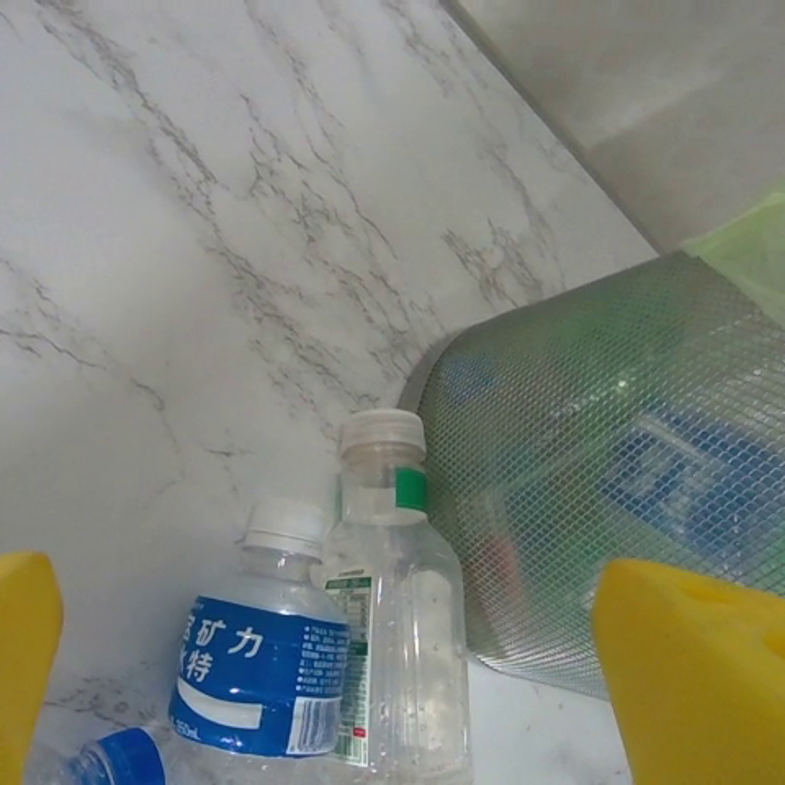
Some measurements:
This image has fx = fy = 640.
- Do you know how wide the blue label at column 262, row 671 is (cm)?
- roughly 5.8 centimeters
- I need to know which of the blue label at column 262, row 671 and the white-capped bottle at column 393, row 571 is farther from the camera.
- the white-capped bottle
- Find the real distance, not the image one, between the blue label at column 262, row 671 and the white-capped bottle at column 393, row 571. Measure in cm.
- roughly 7.7 centimeters
